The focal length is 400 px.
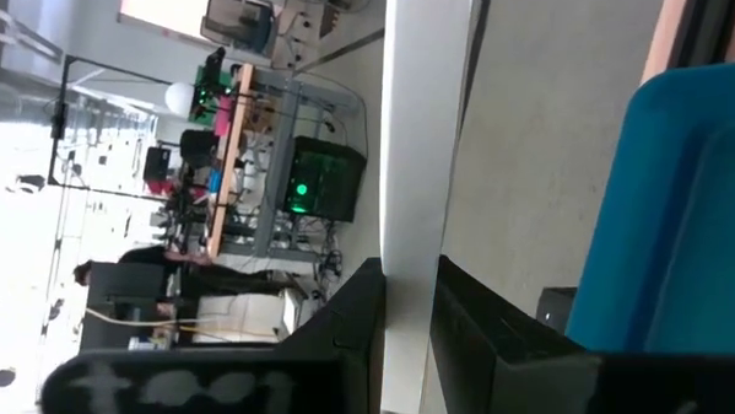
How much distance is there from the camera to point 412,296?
0.323 ft

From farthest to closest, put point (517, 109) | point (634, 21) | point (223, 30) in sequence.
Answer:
point (223, 30)
point (517, 109)
point (634, 21)

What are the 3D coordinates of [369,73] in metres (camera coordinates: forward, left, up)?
(2.775, -0.017, 0.935)

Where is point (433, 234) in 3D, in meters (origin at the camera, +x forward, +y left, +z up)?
(0.090, -0.015, -0.006)

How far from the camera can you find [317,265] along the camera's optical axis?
3135 mm

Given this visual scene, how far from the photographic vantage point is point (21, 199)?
155.92 inches

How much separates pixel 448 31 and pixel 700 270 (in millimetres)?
233

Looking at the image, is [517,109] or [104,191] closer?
[517,109]

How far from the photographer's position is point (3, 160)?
3885mm

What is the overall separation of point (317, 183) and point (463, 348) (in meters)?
2.588

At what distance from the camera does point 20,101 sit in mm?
3904

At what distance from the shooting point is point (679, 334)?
22.1 cm

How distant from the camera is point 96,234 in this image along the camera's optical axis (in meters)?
4.203

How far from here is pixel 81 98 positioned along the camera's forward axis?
405.3 centimetres

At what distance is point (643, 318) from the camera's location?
0.766ft

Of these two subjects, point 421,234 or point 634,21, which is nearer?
point 421,234

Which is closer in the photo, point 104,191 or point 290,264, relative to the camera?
point 290,264

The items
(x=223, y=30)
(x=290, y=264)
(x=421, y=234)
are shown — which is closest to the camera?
(x=421, y=234)

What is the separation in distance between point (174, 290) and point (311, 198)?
1.057 m

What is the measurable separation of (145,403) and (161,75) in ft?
16.593

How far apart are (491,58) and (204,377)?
6.122 ft

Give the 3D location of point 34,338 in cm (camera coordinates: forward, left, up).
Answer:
(405.5, 339.2, -133.9)

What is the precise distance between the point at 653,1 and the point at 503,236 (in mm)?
859
